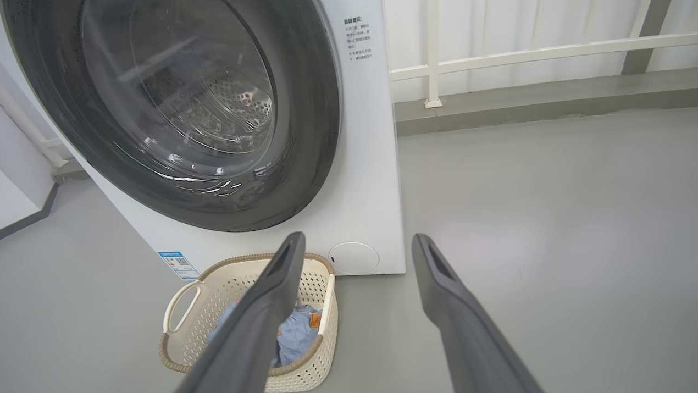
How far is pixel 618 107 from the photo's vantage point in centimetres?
97.1

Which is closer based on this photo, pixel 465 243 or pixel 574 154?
pixel 465 243

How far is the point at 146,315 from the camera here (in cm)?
64.6

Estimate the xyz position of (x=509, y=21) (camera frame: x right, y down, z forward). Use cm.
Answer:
(62.7, -68.3, 103.7)

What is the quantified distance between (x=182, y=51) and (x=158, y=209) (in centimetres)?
27.8

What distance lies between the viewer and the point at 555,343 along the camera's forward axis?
42.6 centimetres

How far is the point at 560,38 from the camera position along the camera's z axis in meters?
1.010

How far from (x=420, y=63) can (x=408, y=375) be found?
113.5 cm

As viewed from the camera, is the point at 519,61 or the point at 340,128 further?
the point at 519,61

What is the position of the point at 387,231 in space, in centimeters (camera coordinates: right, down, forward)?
(7.2, 6.4, 50.8)

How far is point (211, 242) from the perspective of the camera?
579 millimetres

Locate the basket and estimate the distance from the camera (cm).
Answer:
[218,295], 54.9 cm

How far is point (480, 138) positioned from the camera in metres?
1.024

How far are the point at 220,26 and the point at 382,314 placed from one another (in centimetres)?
54.3

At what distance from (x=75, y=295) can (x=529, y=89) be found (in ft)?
5.820

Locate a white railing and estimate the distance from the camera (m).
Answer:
(536, 54), 1.021 m

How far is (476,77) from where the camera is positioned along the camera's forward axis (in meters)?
1.238

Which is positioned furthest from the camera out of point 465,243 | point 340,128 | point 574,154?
point 574,154

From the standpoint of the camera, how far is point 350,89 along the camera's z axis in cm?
36.7
